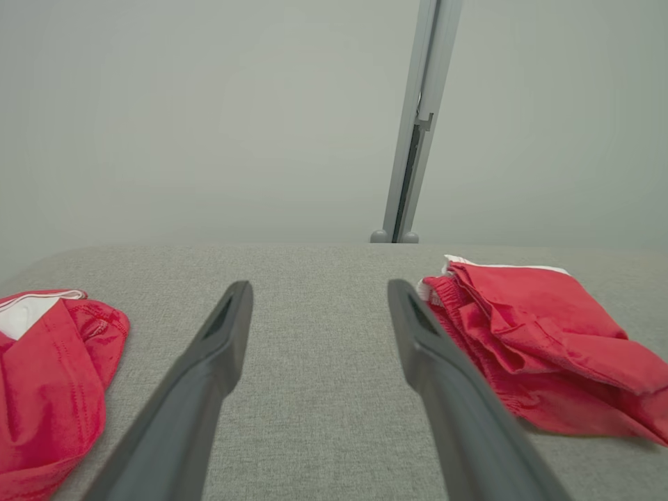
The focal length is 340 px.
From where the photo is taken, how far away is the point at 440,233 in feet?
2.736

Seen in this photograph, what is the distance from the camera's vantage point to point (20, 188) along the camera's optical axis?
2.247 feet

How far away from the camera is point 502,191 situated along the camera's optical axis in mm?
791

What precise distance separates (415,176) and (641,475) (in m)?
0.640

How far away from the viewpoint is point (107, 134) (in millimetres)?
657

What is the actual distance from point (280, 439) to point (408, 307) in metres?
0.166

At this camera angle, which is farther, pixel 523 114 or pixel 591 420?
pixel 523 114

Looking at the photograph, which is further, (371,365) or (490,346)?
(371,365)

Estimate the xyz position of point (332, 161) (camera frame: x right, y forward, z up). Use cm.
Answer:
(-0.2, 73.0, 18.9)

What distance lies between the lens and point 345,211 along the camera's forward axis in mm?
790

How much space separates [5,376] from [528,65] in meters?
0.864

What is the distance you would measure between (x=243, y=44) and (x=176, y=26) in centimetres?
11.6

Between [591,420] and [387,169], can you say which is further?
[387,169]

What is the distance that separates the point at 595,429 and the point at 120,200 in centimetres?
84.0

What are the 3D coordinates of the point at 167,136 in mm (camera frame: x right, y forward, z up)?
(-328, 673, 225)

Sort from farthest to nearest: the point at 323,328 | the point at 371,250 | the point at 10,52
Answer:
the point at 10,52 > the point at 371,250 > the point at 323,328

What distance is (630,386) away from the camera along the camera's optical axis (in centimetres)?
19.1

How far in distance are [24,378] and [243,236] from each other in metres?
0.602

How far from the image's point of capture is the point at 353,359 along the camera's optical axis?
0.884 ft

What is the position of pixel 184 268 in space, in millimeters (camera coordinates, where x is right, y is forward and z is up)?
(-172, 388, -20)

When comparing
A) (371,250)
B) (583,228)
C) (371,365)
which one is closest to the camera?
(371,365)

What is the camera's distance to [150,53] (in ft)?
1.977

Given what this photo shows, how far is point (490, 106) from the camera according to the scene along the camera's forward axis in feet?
2.293
